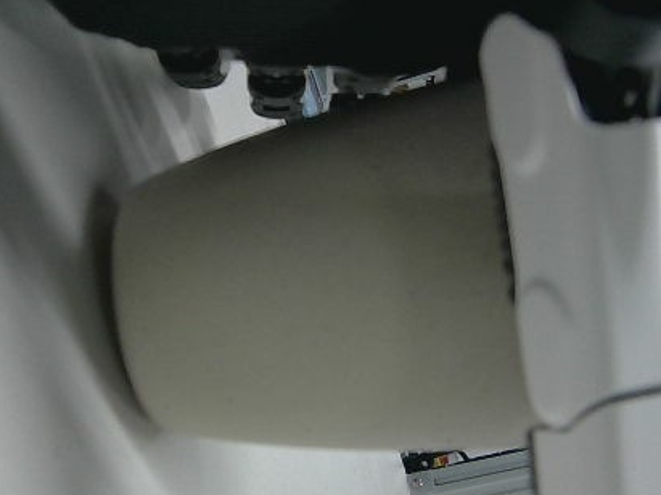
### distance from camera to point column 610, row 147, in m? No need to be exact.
Roughly 0.08 m.

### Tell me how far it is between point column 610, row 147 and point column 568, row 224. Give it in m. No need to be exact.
Looks like 0.01 m.

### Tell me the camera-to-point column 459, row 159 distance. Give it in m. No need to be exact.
It's about 0.11 m away.

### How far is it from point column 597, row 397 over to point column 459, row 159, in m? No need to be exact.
~0.04 m

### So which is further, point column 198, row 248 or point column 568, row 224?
Point column 198, row 248 is more distant.

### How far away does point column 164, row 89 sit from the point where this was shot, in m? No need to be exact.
Roughly 0.24 m.

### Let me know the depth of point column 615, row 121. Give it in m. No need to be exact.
It's roughly 0.08 m from the lens.

